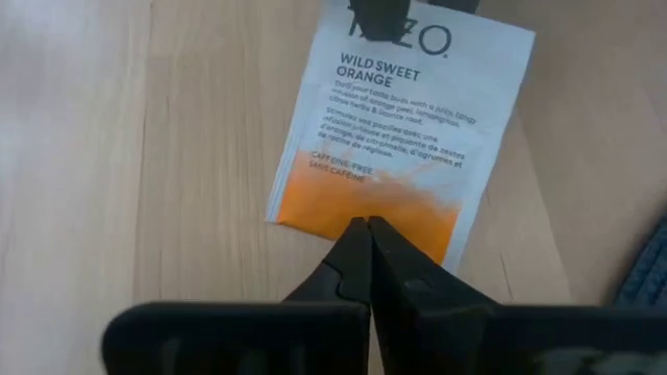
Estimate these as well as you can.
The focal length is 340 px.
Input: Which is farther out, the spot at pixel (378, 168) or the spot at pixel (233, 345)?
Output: the spot at pixel (378, 168)
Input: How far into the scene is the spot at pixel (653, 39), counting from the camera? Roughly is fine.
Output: 119 mm
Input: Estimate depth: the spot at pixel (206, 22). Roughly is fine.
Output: 130 mm
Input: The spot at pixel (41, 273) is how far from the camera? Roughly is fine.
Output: 108 mm
